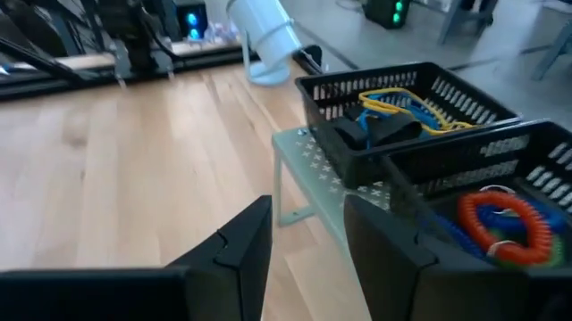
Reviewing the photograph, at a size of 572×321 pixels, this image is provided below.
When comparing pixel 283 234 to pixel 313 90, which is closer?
pixel 313 90

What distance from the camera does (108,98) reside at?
2.005 ft

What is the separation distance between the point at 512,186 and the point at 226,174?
35.7cm

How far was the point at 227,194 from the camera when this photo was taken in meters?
0.428

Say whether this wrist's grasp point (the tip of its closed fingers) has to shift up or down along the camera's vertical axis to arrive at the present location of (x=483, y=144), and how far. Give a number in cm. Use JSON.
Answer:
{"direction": "up", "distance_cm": 3.1}

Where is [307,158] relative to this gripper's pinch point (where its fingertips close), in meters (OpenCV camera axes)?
(0.010, -0.020, 0.158)

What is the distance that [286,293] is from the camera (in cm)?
32.6

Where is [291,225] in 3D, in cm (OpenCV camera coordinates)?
(0.9, 8.9, 39.3)

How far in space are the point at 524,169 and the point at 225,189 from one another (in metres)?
0.353

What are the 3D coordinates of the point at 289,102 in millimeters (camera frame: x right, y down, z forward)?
(8, -118, 609)

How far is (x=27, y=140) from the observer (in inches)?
20.01

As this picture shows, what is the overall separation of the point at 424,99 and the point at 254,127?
31.3cm

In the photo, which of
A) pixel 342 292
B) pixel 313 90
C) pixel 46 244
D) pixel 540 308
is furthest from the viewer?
pixel 46 244

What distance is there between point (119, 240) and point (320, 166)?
11.20 inches

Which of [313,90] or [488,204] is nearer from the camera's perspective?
[488,204]

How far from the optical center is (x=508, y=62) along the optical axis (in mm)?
2617

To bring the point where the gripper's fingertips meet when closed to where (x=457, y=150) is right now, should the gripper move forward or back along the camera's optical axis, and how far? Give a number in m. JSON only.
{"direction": "forward", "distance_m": 0.115}

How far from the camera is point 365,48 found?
9.221 feet

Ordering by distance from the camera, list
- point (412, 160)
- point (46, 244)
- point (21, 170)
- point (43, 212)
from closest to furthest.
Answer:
point (412, 160) → point (46, 244) → point (43, 212) → point (21, 170)

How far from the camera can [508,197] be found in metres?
0.207

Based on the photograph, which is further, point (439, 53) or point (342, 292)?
point (439, 53)

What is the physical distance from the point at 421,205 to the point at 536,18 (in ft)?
15.628

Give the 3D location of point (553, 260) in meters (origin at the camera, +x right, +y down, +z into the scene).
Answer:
(0.176, 0.067, 0.190)

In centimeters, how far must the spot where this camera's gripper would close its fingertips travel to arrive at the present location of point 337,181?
14.1

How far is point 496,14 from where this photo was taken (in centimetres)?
356.2

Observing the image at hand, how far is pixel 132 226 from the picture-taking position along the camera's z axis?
38.5 cm
